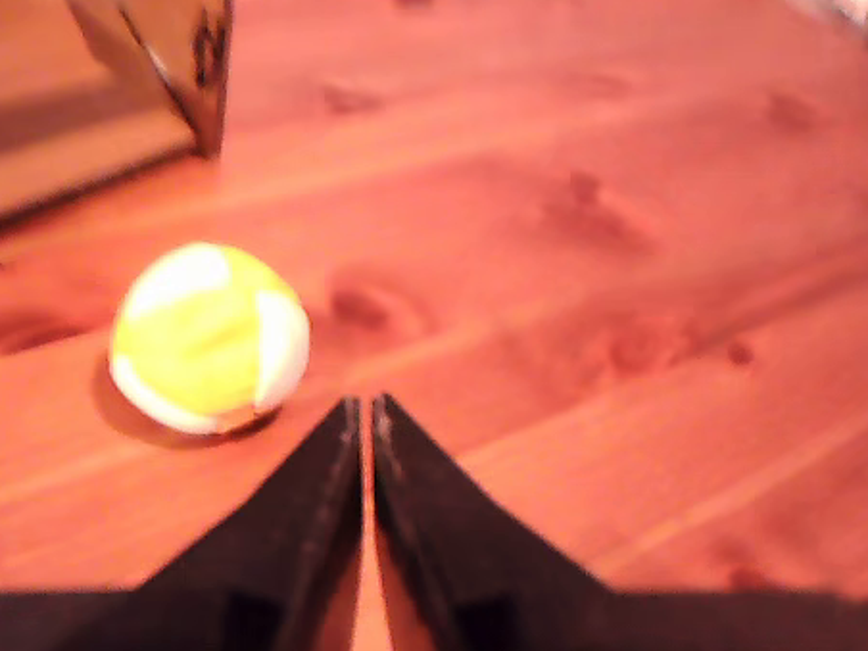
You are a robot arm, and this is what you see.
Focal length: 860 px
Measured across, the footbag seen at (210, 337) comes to 5.9 centimeters.
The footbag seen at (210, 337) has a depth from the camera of 25.4 centimeters.
